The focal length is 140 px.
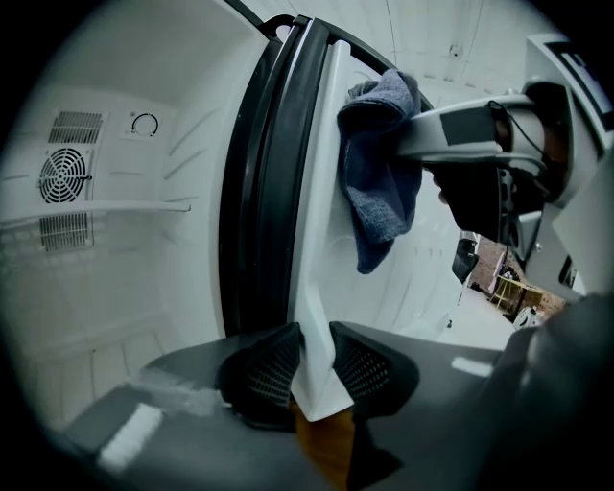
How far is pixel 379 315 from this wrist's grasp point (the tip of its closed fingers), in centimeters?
11.8

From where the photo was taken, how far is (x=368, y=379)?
0.057m

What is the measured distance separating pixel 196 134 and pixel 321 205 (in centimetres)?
14.5

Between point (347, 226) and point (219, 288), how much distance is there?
125 mm

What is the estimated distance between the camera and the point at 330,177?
8.9cm

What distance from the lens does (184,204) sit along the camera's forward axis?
0.106 meters

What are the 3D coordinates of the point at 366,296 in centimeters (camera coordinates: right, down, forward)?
(6.2, 5.4, 15.6)

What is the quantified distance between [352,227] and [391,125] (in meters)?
0.083

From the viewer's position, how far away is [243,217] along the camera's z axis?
86 millimetres

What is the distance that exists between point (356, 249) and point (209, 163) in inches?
5.72

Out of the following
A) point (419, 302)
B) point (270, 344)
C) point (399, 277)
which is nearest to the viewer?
point (270, 344)

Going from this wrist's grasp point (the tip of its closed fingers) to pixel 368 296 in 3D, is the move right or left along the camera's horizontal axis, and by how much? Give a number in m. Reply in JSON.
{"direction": "right", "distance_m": 0.058}

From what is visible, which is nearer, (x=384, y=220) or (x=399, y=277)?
(x=384, y=220)

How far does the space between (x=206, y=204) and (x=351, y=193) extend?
4.27 inches

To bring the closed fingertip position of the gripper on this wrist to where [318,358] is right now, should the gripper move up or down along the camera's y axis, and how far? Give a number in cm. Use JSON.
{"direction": "down", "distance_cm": 2.3}

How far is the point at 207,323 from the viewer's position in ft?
0.398

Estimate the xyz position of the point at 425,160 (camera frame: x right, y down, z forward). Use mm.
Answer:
(74, -59, 71)

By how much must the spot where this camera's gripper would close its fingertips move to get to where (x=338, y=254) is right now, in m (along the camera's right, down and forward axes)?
(0.015, -0.049, 0.015)

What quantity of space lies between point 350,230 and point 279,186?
72mm

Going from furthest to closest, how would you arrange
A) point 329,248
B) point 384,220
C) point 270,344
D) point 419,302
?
point 419,302
point 329,248
point 384,220
point 270,344

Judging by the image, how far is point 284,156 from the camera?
77 millimetres

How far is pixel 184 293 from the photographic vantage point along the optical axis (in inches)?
5.29

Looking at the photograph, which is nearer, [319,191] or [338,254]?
[319,191]

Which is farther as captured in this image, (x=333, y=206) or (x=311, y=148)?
(x=333, y=206)

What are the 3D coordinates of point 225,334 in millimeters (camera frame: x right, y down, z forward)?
(-88, 87, 123)

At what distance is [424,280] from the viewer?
0.222 meters

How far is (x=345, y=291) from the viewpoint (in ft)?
0.459
